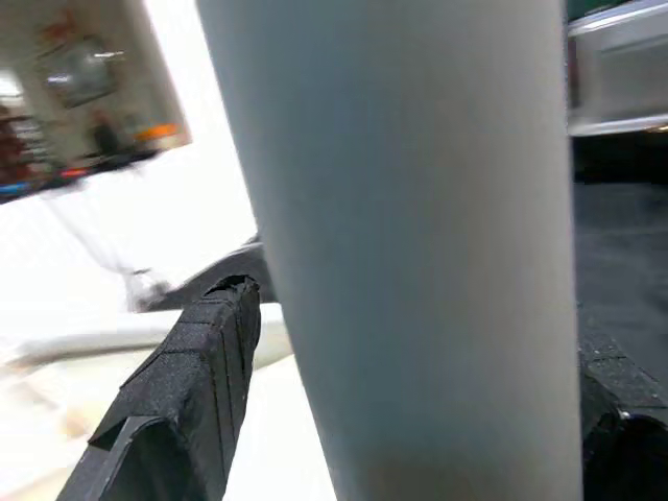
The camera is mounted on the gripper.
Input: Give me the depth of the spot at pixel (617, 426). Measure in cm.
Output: 5.9
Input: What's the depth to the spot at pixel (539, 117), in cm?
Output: 4.7
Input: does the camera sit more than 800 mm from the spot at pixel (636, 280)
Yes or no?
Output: no
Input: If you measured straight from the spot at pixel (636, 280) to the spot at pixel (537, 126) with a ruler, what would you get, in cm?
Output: 44.6
